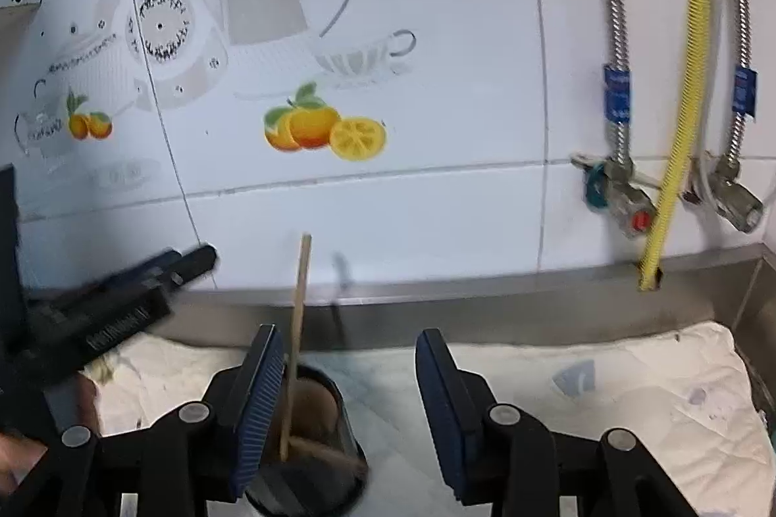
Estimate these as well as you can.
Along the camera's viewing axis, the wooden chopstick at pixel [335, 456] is 25.3 centimeters out.
